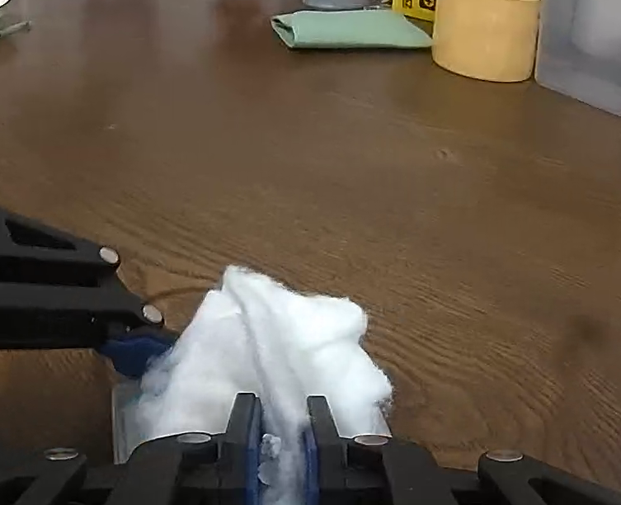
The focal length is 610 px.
How far does the camera sit from pixel (168,101)? (in centimeters)
Answer:
42.8
how far away is pixel (279,106) from the camera in this shot
(in centimeters)
Answer:
42.2
Locate a yellow cup with one point.
Answer:
(486,39)
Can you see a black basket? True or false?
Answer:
false
